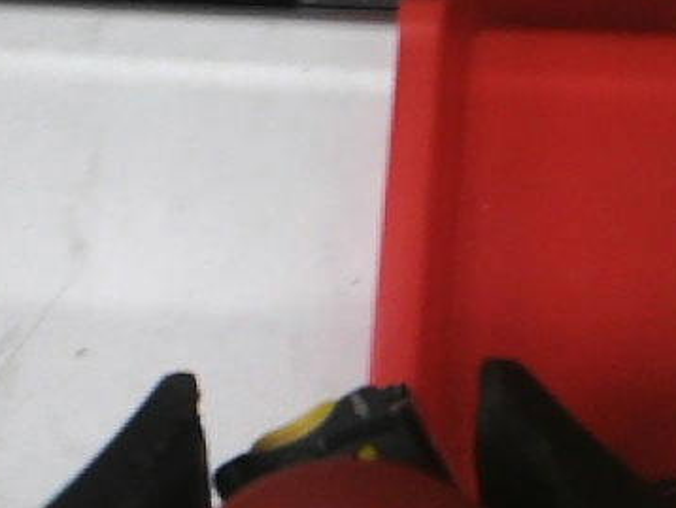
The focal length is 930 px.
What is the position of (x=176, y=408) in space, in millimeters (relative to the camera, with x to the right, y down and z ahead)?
(-17, 17, 102)

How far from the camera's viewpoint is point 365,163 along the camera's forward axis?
12.08 inches

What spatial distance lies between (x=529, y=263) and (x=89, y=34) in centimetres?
16.9

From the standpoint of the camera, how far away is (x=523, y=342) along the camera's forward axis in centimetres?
29.2

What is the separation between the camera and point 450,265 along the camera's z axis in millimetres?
292

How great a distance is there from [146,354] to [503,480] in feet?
0.69

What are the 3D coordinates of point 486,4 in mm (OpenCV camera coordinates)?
(47, -79, 290)

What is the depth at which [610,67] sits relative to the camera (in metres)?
0.31

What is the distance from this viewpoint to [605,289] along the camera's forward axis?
0.967ft

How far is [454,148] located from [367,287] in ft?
0.17

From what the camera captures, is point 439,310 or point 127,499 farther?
point 439,310

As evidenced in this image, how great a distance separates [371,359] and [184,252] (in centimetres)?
7.7

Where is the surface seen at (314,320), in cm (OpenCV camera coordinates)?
(-0.7, 2.1, 29.7)

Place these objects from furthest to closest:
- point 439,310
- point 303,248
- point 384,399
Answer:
point 303,248 → point 439,310 → point 384,399

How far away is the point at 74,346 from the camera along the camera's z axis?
0.976 feet

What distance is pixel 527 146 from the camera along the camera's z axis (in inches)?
11.98

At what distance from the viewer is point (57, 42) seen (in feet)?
1.05

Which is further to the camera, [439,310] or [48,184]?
[48,184]

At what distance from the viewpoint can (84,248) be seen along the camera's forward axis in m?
0.30

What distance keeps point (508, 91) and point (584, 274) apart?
0.07 meters

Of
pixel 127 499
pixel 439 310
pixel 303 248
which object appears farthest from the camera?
pixel 303 248

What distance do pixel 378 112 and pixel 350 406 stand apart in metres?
0.21

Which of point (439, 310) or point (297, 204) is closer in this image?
point (439, 310)
